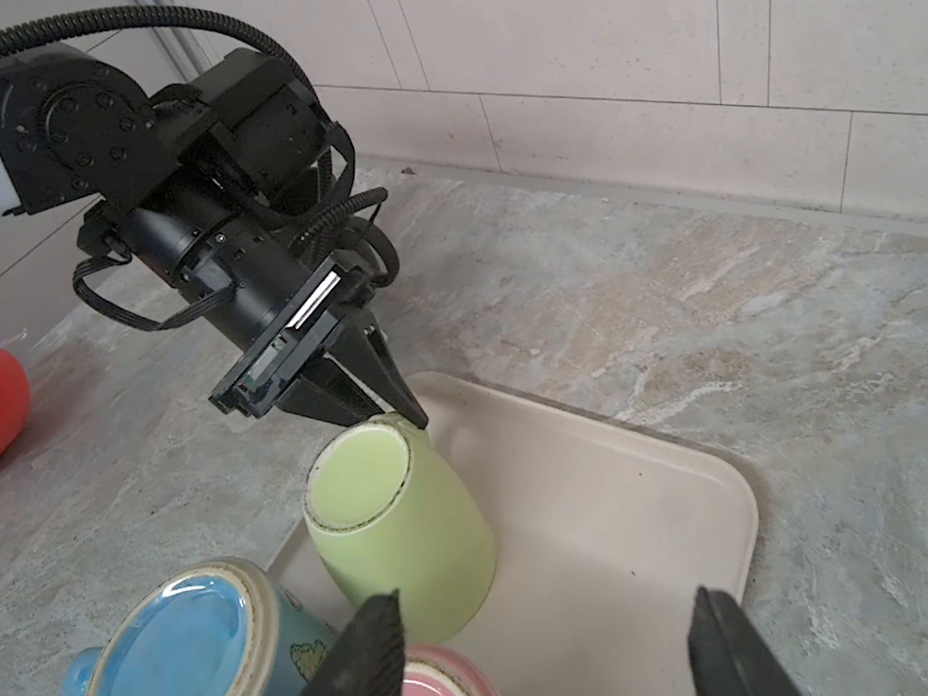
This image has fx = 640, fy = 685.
Q: How long is the light green mug at (397, 527) in reality? Measure in centimetres. Reply in plain English.
A: I'd guess 12cm.
Q: From where this photo was taken, how far away is the light green mug at (397, 527)? Measure in centimetres. Reply in plain English.
A: About 32cm from the camera.
